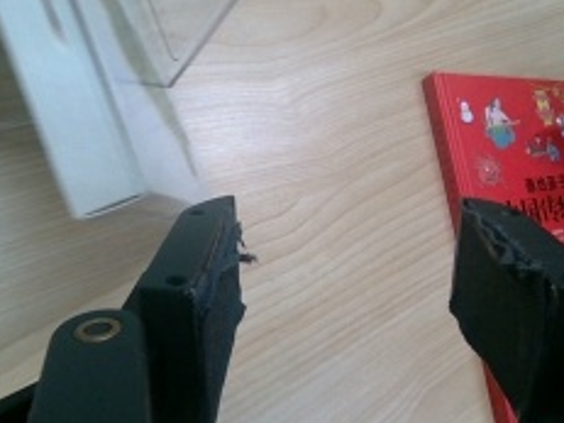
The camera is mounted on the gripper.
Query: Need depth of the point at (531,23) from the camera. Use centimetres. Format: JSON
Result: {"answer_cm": 39.3}
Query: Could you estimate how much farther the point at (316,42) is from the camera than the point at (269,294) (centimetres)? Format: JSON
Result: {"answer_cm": 4.5}
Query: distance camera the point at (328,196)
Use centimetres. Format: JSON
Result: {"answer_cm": 27.5}
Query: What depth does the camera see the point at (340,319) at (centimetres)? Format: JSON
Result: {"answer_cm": 26.3}
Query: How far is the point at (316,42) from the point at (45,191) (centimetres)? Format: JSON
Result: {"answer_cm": 16.2}
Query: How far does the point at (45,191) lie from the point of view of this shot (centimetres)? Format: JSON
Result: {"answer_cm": 21.3}
